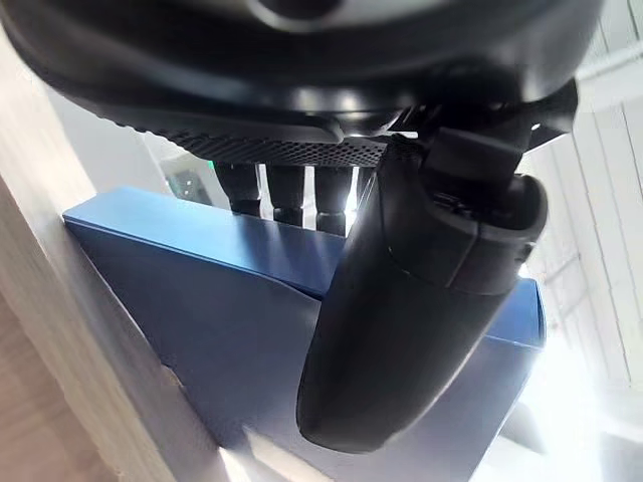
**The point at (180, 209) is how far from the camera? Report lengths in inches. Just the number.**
5.4

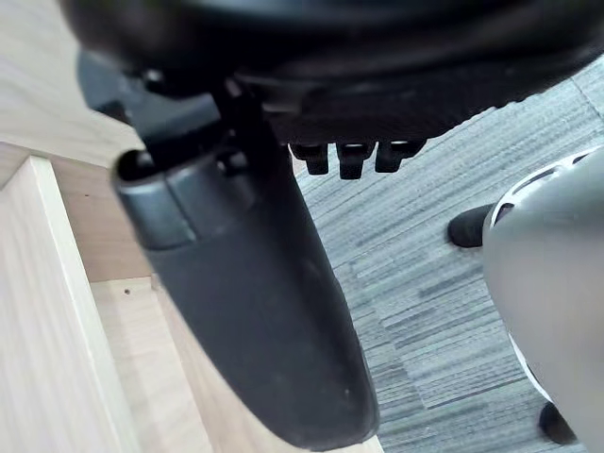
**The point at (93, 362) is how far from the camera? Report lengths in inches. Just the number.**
9.0

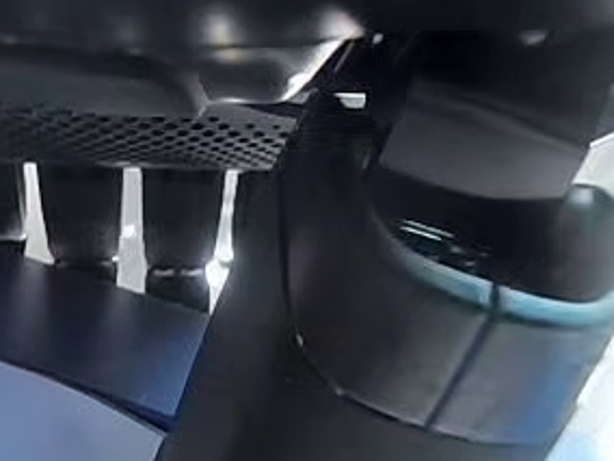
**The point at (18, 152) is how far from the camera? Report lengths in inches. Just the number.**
3.4

